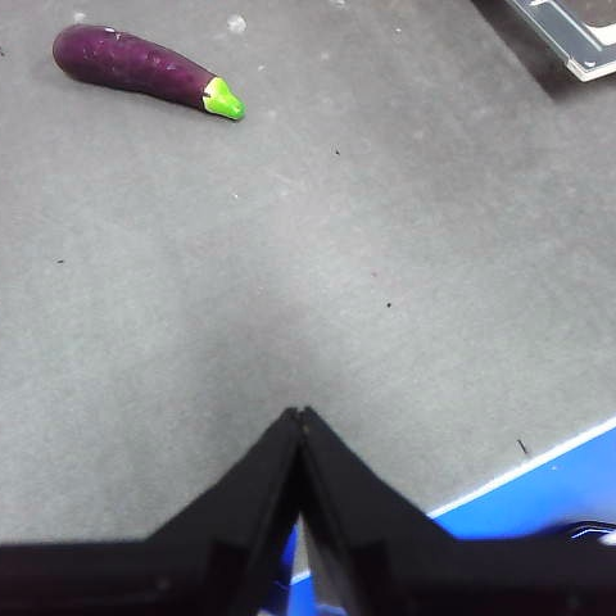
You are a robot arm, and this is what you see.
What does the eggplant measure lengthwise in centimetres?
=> 15.3
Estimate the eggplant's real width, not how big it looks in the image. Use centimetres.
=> 3.8
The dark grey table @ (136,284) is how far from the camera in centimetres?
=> 39.8
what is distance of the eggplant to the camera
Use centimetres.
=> 44.8
